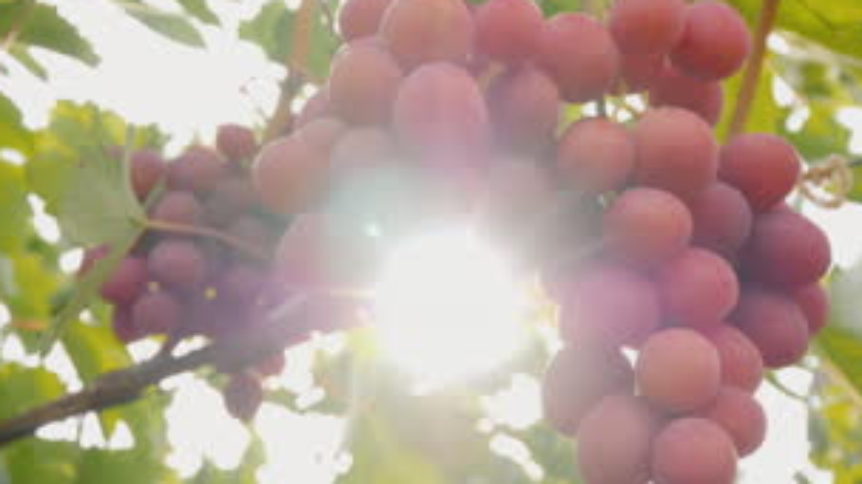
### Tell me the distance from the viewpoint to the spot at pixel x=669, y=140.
~0.39 meters.

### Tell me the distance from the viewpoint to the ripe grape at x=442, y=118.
~0.37 meters.

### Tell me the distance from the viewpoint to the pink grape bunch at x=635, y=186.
~0.39 meters.

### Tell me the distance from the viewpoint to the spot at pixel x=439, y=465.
~0.48 meters.

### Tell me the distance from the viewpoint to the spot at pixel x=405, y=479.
~0.48 meters.

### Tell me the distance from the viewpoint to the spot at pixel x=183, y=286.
~0.54 meters.

